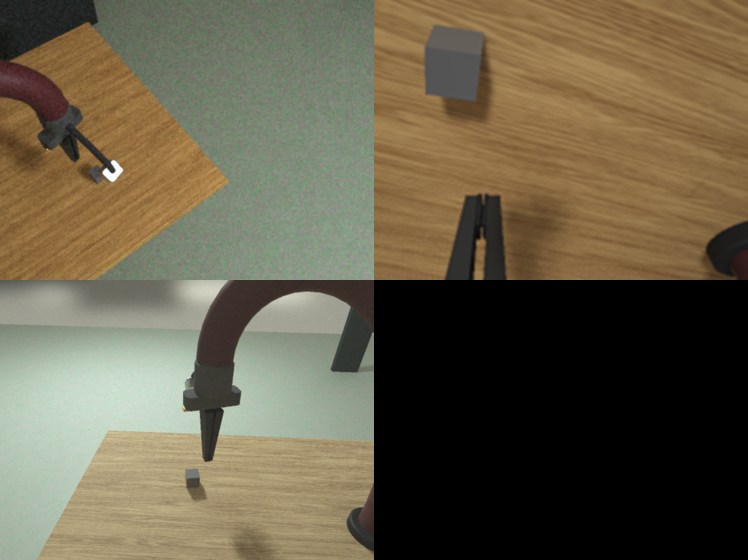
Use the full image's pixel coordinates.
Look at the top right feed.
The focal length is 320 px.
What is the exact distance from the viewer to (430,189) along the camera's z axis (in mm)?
269

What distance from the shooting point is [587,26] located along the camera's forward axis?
196 millimetres

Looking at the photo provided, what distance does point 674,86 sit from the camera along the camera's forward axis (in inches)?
9.19

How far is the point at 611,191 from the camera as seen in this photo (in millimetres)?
300

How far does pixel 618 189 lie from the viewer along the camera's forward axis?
0.298 m

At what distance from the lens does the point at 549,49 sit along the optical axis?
20.1 cm

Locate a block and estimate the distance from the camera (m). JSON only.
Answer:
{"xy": [453, 62], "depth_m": 0.166}

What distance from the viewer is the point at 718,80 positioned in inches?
9.26
